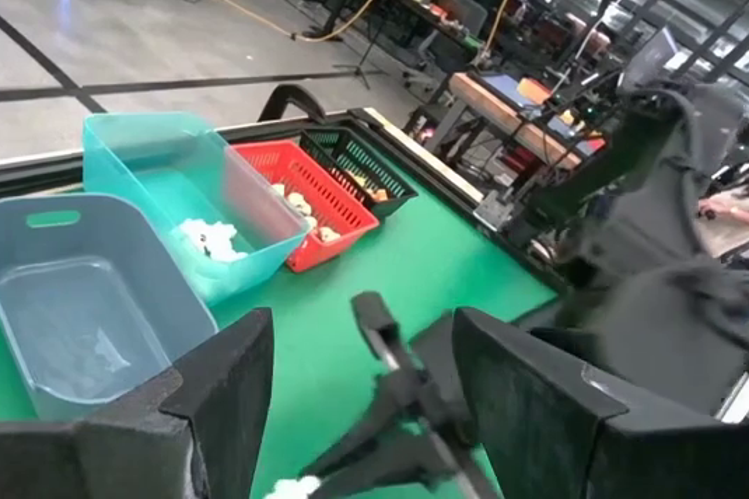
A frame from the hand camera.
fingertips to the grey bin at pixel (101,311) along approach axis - 0.191 m
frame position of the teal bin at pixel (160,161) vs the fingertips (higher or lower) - higher
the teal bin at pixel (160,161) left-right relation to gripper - left
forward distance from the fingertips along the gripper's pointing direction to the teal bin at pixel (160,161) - 0.365 m
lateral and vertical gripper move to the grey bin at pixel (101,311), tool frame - left 0.168 m, down 0.095 m
